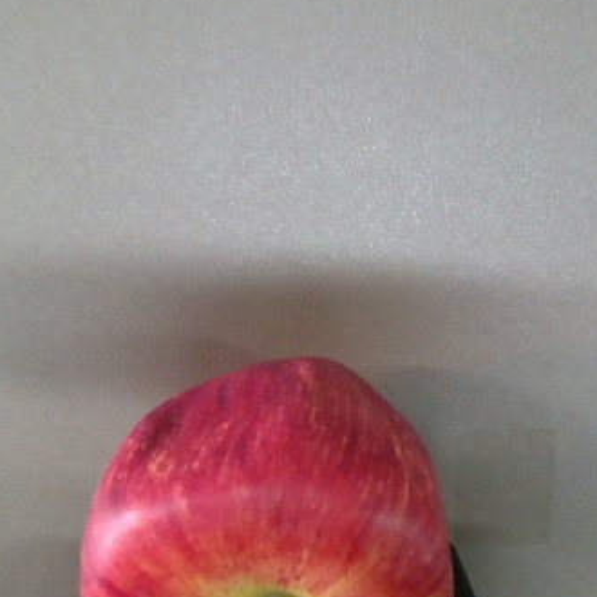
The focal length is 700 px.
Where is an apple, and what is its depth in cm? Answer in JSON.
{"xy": [266, 572], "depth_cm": 10.1}
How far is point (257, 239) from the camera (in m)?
0.160
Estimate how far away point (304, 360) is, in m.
0.132
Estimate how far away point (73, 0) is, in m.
0.156
